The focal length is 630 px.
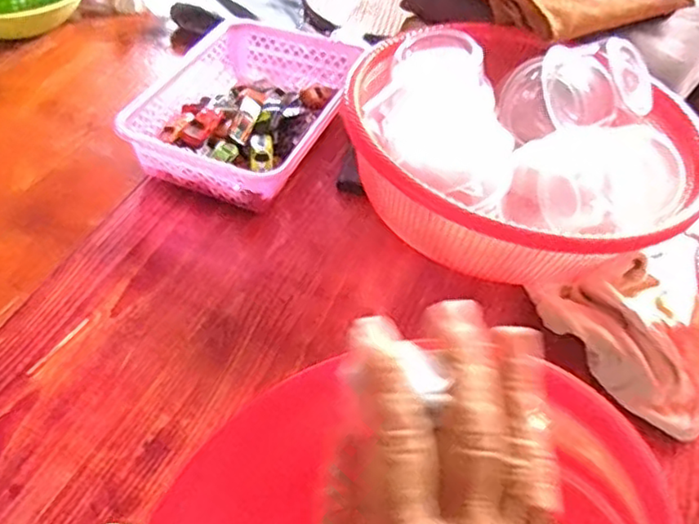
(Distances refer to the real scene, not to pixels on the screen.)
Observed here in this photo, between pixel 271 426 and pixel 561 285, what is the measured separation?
46.9cm

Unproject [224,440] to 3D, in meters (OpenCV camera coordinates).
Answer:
(-0.051, 0.073, 0.249)

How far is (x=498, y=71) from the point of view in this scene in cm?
77.4

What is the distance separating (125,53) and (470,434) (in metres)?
0.891

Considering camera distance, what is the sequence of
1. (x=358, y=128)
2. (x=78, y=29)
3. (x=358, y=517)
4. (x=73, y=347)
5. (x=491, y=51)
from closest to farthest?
(x=358, y=517)
(x=73, y=347)
(x=358, y=128)
(x=491, y=51)
(x=78, y=29)

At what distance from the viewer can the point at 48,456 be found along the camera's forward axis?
48.1 cm

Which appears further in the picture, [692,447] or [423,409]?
[692,447]

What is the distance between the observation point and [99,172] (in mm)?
728

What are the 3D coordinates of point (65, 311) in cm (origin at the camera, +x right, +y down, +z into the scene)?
(-28.0, 4.9, 58.3)

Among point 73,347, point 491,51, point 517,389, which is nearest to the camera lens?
point 517,389

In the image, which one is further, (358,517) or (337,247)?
(337,247)

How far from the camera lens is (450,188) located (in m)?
0.609

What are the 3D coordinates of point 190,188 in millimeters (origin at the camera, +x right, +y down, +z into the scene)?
(-186, -86, 717)

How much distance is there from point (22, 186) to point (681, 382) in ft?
2.266

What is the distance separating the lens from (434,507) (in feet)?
0.718

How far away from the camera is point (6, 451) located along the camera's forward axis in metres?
0.476

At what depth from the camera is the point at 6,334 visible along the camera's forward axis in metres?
0.553

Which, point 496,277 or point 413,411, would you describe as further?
point 496,277

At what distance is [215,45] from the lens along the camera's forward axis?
836 millimetres

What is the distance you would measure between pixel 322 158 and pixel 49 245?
341 millimetres

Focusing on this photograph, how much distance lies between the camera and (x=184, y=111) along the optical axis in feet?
2.565

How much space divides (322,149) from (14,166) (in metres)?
0.379

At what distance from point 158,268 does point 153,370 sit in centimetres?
12.6
